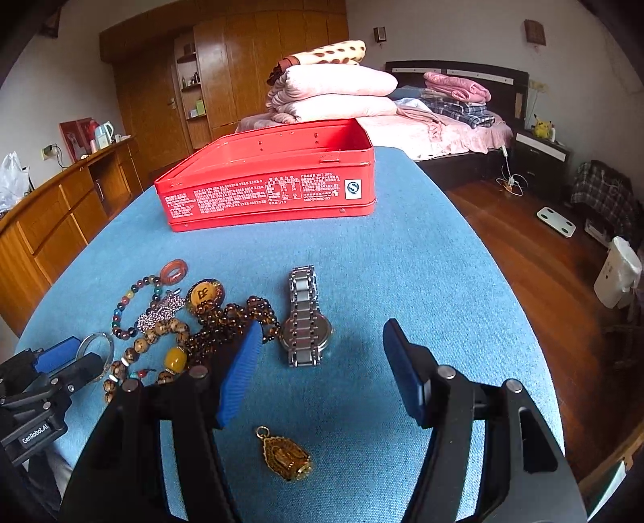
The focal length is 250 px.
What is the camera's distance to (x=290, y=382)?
0.12 meters

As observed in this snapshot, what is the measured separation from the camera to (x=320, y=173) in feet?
0.71

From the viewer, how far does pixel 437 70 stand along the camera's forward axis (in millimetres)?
1860

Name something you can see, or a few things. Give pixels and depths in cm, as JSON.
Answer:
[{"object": "bed", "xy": [434, 128], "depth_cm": 111.6}, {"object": "open red tin box", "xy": [270, 181], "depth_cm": 22.3}, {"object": "table", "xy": [423, 262], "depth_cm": 18.4}, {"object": "gold pendant", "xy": [285, 456], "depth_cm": 8.4}, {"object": "silver watch", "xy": [304, 317], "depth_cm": 14.4}, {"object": "amber pendant", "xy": [204, 293], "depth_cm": 16.8}]

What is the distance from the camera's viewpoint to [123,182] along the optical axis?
4.637 ft

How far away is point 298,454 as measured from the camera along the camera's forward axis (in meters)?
0.08

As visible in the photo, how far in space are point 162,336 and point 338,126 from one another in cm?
39.8

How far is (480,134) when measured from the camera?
4.212 feet

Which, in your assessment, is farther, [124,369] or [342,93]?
[342,93]

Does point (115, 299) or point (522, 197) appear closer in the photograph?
point (115, 299)

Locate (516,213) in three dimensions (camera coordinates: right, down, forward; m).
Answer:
(1.229, -0.325, 1.194)

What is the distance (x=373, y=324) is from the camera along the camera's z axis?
0.15 m

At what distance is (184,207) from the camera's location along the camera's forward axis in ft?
0.80

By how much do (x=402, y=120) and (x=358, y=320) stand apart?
1336 millimetres

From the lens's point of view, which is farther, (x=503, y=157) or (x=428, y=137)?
(x=503, y=157)

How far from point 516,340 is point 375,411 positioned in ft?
0.34

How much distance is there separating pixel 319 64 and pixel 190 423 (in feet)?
4.45

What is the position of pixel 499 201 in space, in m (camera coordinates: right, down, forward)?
(1.191, -0.423, 1.317)
